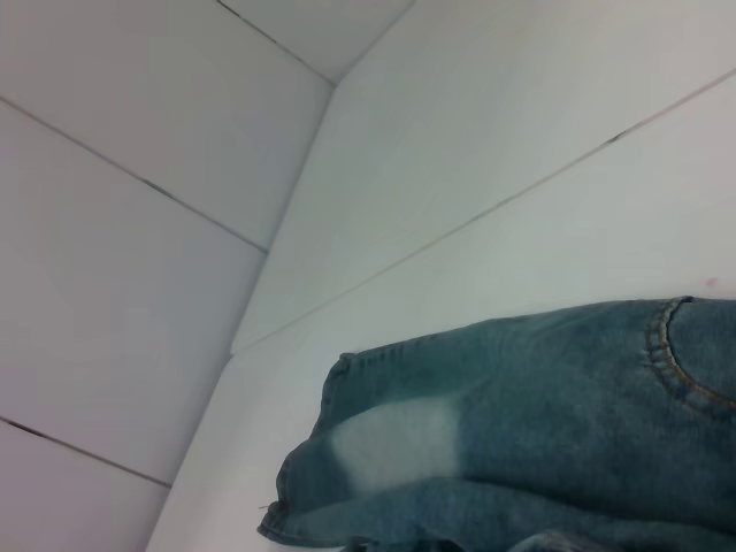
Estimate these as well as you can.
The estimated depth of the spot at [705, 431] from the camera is 27 centimeters.
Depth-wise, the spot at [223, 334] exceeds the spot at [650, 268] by 63 centimeters.
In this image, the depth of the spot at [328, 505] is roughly 53 centimeters.
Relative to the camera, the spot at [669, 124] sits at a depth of 43 centimeters.
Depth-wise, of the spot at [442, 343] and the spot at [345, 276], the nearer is the spot at [442, 343].
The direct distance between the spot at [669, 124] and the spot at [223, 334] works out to 73 centimeters.
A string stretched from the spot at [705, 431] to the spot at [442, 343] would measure 24 centimeters.
